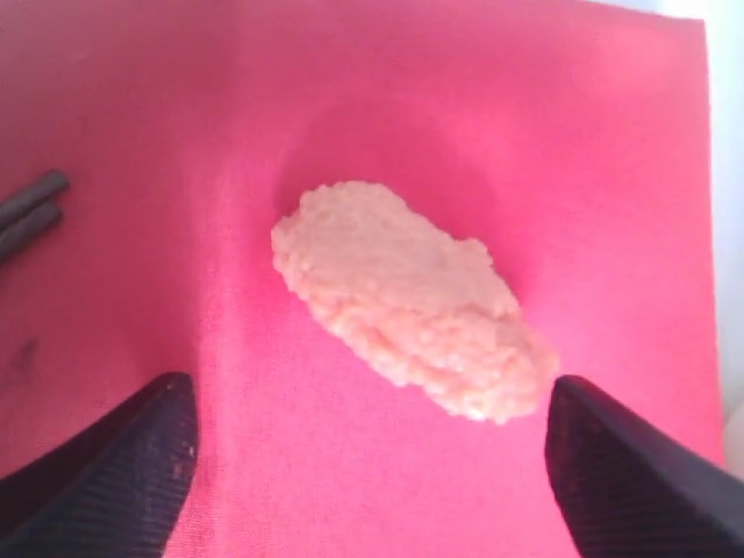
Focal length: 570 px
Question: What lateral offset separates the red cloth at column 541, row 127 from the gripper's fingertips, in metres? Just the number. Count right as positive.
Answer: +0.047

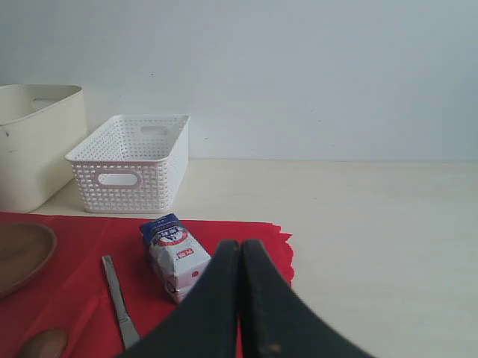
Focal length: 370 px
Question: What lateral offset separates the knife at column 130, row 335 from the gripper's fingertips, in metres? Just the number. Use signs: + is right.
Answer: -0.096

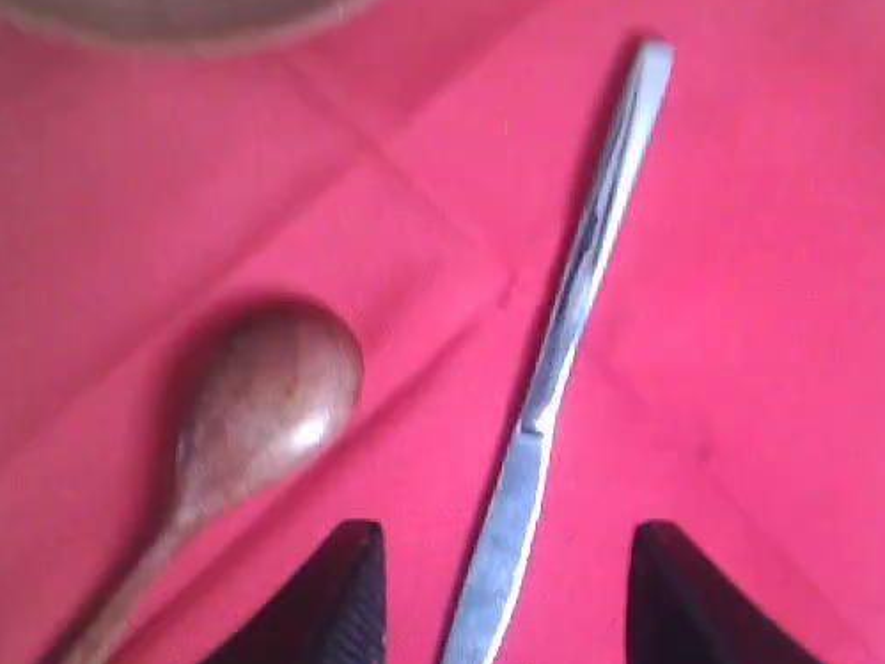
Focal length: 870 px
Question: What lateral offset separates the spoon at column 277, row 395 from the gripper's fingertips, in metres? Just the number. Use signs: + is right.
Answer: -0.054

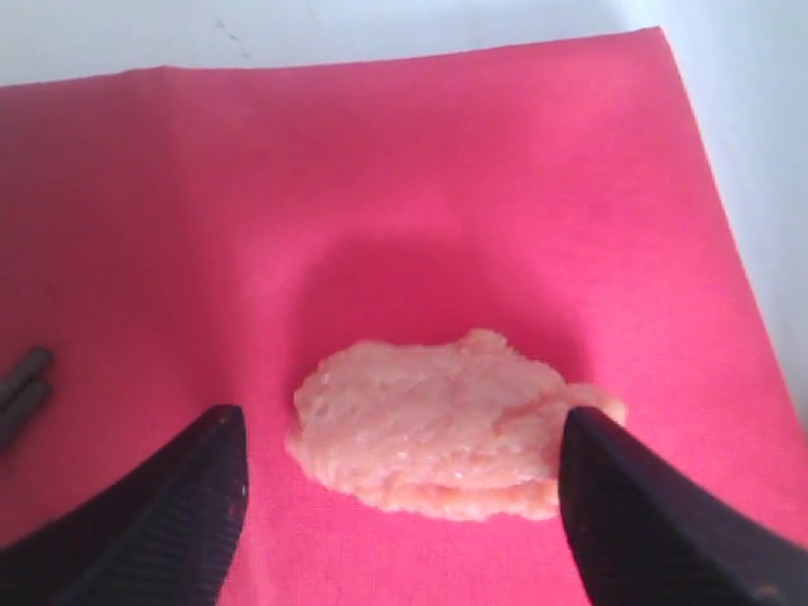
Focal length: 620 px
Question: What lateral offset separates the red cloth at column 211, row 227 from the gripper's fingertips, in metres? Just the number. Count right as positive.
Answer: -0.043

